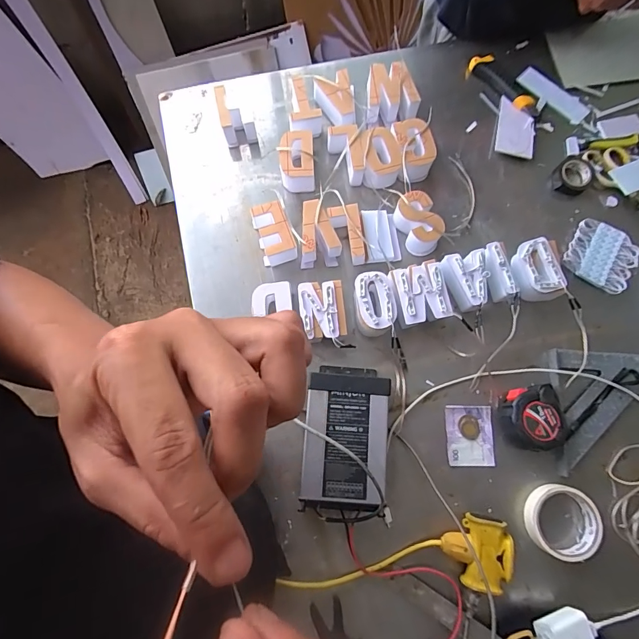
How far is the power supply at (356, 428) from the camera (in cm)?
53.8
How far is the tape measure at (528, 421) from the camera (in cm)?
55.6
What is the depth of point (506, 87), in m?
0.696
